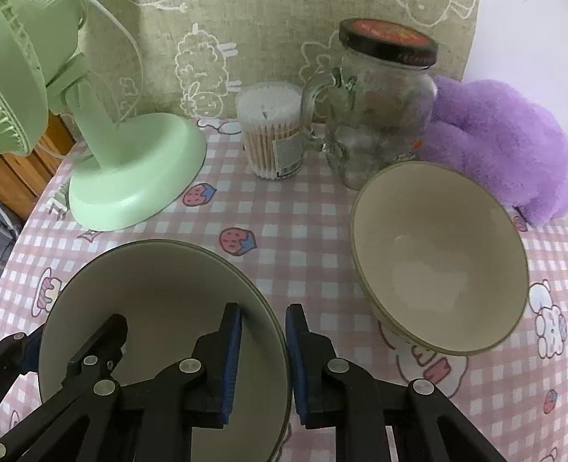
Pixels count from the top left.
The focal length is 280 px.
| Distance (the cotton swab tub near [273, 135], the green desk fan near [127, 176]) | 15 cm |
| measured depth of the cotton swab tub near [273, 135] | 21 cm |
| farther one between the spot at [112, 287] and the green desk fan near [127, 176] | The green desk fan near [127, 176] |
| estimated depth of the spot at [71, 308] | 11 cm |
| the spot at [201, 411] depth | 6 cm |
| depth to the spot at [412, 213] | 17 cm |
| the spot at [184, 278] camera distance | 13 cm |
| range the spot at [112, 287] to the spot at [201, 411] | 10 cm |
